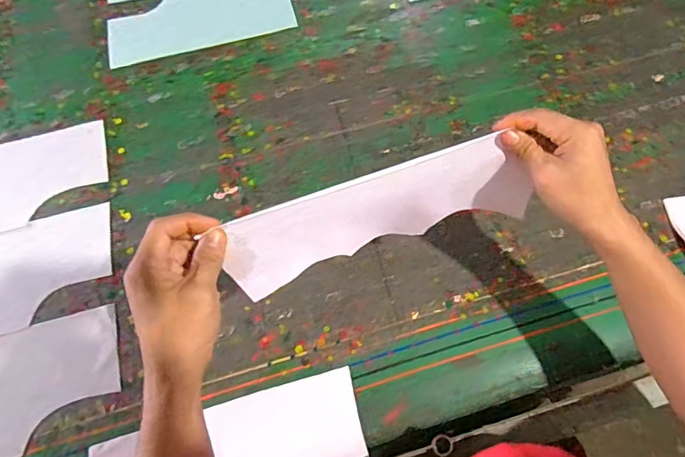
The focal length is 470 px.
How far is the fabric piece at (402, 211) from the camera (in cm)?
45.4
